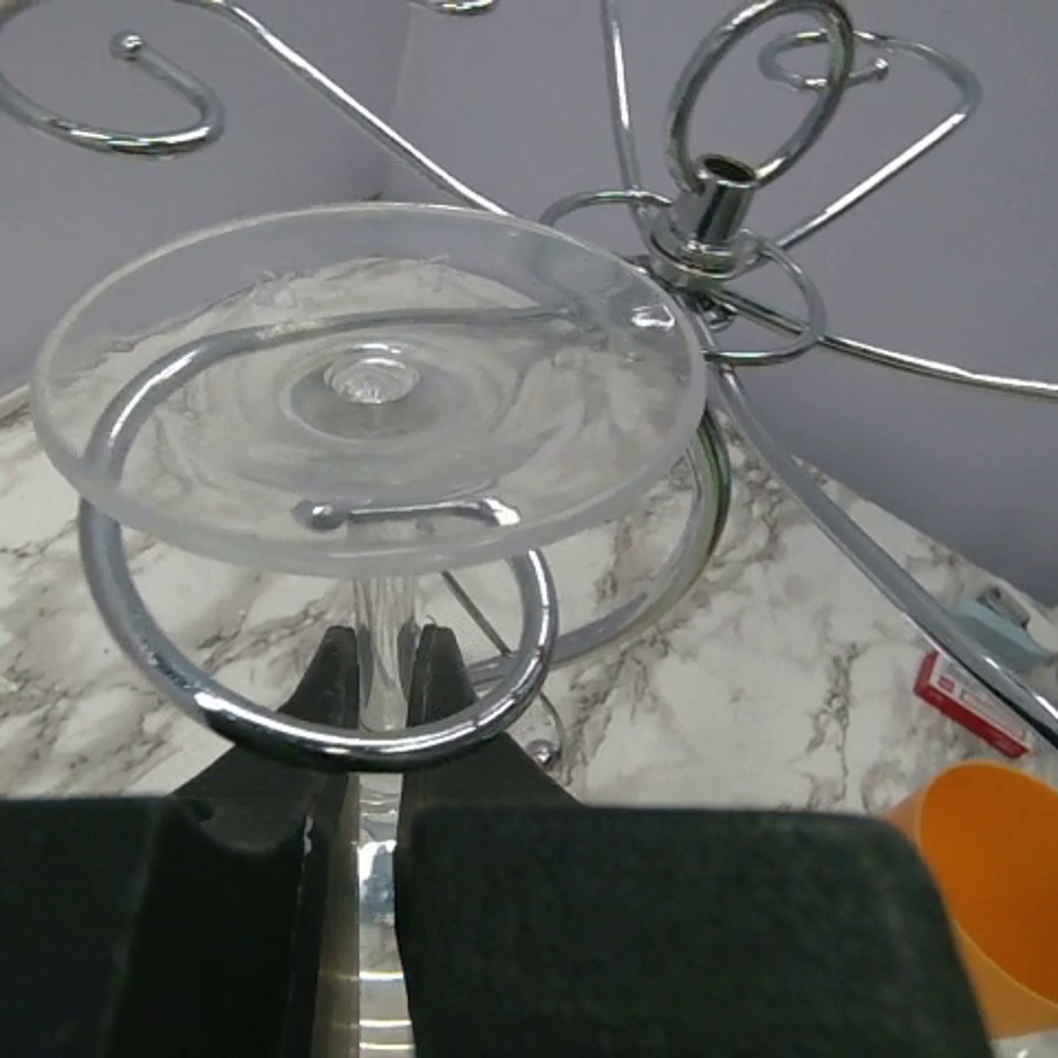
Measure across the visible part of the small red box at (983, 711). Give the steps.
Physical size ≈ 8.1 cm
Opposite edges: (920, 668), (1033, 745)
Size in the image = √((1033 - 920)² + (745 - 668)²) = 137 px
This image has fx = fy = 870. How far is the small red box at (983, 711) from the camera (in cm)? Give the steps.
Depth = focal length · physical size / size in the image = 870 · 8.1 / 137 = 51.4 cm
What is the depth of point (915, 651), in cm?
57.2
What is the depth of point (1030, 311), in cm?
57.5
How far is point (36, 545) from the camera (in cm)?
46.8
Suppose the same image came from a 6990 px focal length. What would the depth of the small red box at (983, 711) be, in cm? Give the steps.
Depth = focal length · physical size / size in the image = 6990 · 8.1 / 137 = 413.3 cm
